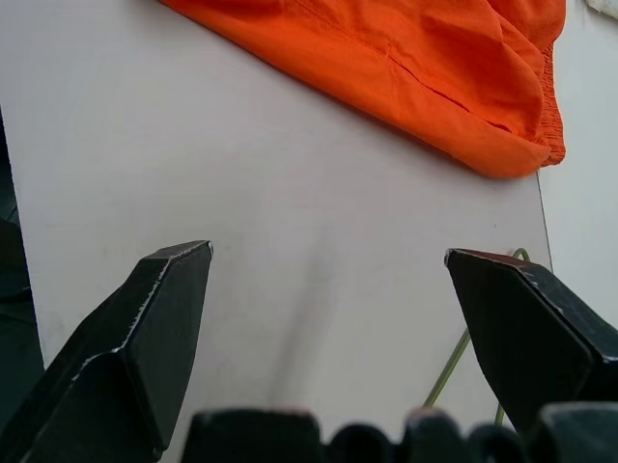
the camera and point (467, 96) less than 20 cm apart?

Nope

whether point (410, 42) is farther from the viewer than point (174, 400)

Yep

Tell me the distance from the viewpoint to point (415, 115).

21.8 cm

